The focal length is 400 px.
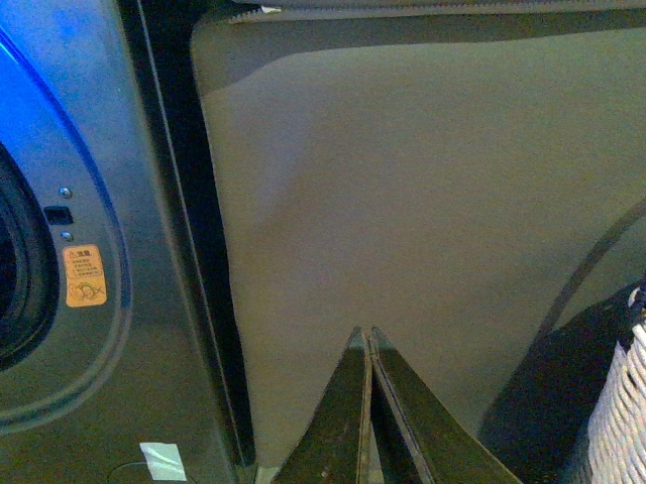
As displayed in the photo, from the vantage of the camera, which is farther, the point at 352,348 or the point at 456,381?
the point at 456,381

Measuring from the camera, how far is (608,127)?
0.917 ft

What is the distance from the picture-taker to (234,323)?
0.409 metres

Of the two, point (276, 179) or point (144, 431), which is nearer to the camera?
point (276, 179)

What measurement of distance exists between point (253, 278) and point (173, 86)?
0.166 meters

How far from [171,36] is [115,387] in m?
0.332

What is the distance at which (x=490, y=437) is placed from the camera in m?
0.465

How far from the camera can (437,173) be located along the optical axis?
0.297 m

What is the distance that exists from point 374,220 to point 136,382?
287 millimetres

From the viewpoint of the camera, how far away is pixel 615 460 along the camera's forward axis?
10.47 inches

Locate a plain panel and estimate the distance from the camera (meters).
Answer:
[425,222], 0.319 meters

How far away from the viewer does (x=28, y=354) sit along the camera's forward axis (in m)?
0.392

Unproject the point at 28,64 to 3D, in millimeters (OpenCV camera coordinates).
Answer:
(-183, -114, 247)

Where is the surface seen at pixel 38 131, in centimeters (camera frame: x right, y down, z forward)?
(-19.4, -7.9, 27.1)

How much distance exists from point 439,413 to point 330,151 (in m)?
0.242

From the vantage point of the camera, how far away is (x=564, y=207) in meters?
0.311

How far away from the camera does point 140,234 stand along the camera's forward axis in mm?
311

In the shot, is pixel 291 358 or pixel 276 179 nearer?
pixel 276 179
